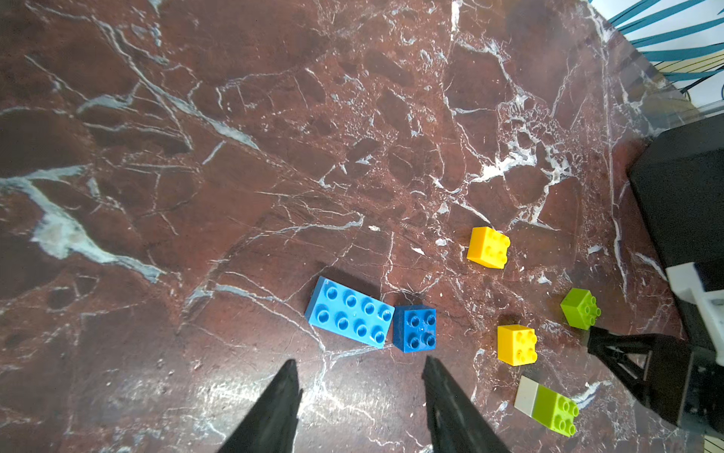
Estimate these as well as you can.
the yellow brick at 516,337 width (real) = 37mm.
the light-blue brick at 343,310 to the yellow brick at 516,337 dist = 189mm.
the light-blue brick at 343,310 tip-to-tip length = 66mm.
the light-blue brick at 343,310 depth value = 189mm.
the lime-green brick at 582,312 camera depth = 299mm.
